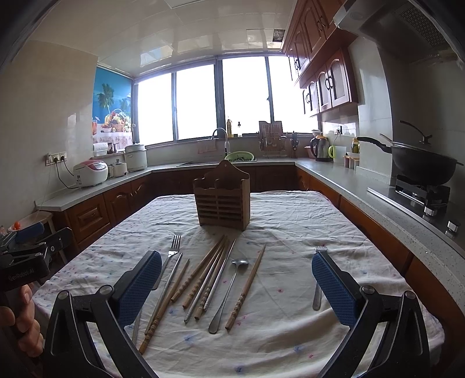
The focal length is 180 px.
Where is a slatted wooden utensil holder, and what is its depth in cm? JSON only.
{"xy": [221, 194], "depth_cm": 47.8}
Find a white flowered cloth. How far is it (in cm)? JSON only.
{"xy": [276, 336], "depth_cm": 17.5}
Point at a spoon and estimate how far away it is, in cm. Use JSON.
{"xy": [214, 326], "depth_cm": 20.4}
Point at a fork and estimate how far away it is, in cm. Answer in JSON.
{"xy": [173, 251], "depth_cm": 39.7}
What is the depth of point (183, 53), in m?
1.72
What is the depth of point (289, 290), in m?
0.26
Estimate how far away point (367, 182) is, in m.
0.71
